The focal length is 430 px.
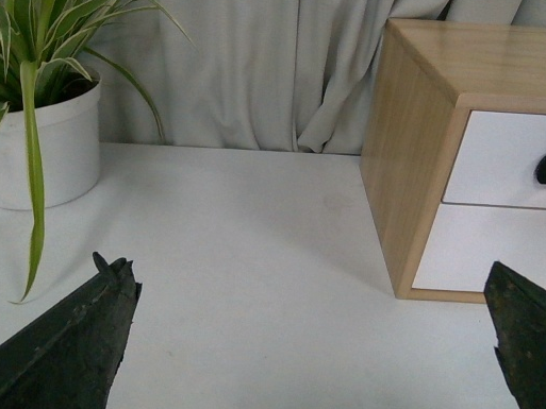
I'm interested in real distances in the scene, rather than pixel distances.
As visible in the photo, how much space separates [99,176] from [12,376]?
0.548 meters

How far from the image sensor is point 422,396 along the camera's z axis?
0.340m

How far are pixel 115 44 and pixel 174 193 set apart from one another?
0.224m

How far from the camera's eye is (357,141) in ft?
2.110

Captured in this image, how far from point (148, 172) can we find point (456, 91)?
42.1 cm

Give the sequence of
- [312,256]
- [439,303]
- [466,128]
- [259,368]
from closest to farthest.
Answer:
[466,128], [259,368], [439,303], [312,256]

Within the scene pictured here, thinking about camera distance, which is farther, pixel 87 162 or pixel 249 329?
pixel 87 162

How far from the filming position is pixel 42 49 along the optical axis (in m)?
0.400

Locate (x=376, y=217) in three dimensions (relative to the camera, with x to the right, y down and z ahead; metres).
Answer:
(0.125, 0.015, 0.515)

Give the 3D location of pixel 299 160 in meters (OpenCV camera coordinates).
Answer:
(0.040, -0.066, 0.643)

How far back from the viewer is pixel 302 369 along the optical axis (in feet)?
1.162

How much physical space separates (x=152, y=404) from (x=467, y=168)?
0.301 meters

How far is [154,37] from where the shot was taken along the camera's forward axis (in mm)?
565

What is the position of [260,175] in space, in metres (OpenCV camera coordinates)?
(-0.018, -0.041, 0.602)

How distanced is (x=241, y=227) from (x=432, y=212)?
227 mm

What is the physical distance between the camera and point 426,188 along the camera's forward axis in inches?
13.82

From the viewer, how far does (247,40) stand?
557mm

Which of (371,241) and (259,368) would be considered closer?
(259,368)

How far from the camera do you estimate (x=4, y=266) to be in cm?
42.2

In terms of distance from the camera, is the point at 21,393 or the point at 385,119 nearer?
the point at 21,393

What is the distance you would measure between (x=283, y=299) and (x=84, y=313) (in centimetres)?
35.0

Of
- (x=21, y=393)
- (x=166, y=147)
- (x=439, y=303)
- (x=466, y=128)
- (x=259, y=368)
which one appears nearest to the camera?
(x=21, y=393)

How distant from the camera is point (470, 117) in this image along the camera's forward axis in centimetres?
30.6
